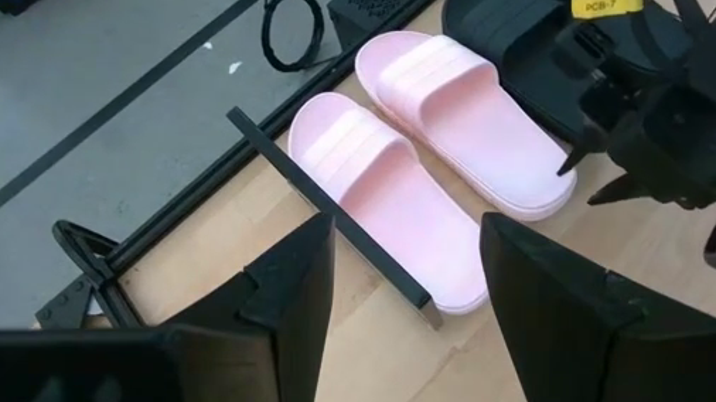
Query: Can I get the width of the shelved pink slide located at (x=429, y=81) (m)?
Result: 0.089 meters.
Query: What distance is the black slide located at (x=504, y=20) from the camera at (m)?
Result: 0.449 meters.
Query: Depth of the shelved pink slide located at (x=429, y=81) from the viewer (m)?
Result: 0.433 meters.
